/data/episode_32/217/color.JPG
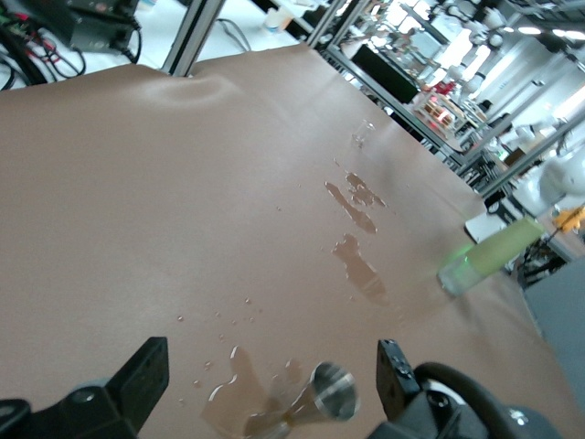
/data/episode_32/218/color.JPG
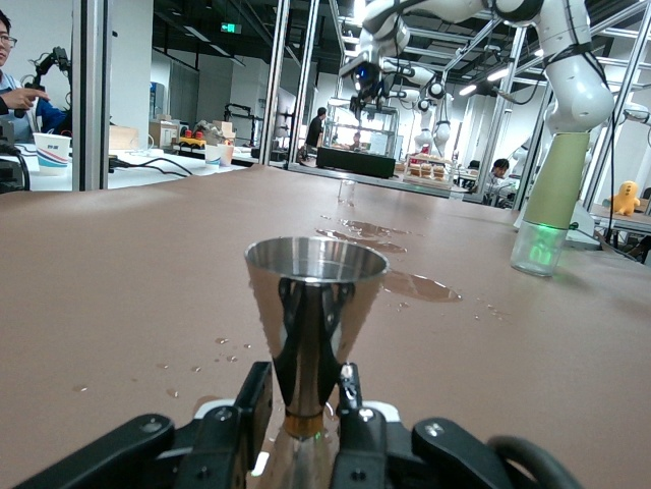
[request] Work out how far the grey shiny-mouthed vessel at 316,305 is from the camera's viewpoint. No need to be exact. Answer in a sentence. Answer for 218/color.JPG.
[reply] Seen from the camera, the grey shiny-mouthed vessel at 316,305 lies at a depth of 4 inches.
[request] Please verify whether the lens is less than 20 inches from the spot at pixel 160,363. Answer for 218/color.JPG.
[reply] Yes.
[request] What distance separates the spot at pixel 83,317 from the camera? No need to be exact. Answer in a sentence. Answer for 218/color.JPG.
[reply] The distance from the camera to the spot at pixel 83,317 is 12 inches.
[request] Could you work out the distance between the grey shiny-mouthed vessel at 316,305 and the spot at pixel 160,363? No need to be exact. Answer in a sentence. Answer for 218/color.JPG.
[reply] The grey shiny-mouthed vessel at 316,305 and the spot at pixel 160,363 are 8 inches apart.
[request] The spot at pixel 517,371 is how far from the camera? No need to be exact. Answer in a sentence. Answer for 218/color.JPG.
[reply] The spot at pixel 517,371 appears at a camera distance of 13 inches.
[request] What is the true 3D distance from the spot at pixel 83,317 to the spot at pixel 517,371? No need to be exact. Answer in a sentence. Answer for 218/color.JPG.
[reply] The distance separating the spot at pixel 83,317 and the spot at pixel 517,371 is roughly 14 inches.
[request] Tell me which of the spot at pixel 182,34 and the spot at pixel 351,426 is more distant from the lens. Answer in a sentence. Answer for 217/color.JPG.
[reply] Checking the spot at pixel 182,34 against the spot at pixel 351,426, the farther from the camera turns out to be the spot at pixel 182,34.
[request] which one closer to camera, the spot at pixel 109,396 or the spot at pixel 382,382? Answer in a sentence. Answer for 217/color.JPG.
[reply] Between the spot at pixel 109,396 and the spot at pixel 382,382, the one that comes first in depth is the spot at pixel 109,396.
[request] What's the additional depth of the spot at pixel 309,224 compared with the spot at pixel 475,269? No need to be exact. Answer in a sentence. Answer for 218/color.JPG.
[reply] From the viewpoint, the spot at pixel 309,224 is farther than the spot at pixel 475,269 by approximately 5 inches.
